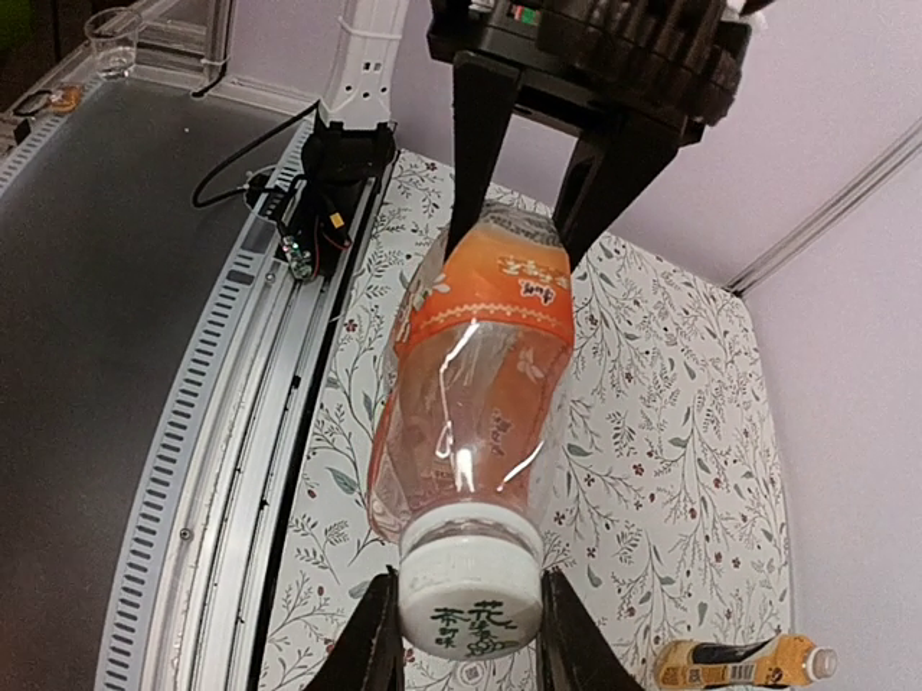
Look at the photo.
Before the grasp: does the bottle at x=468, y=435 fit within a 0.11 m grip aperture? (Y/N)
Y
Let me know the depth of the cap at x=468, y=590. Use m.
In this image, the depth of the cap at x=468, y=590 is roughly 0.078 m.
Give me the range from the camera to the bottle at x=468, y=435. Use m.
By my estimate, the bottle at x=468, y=435 is 0.111 m from the camera.
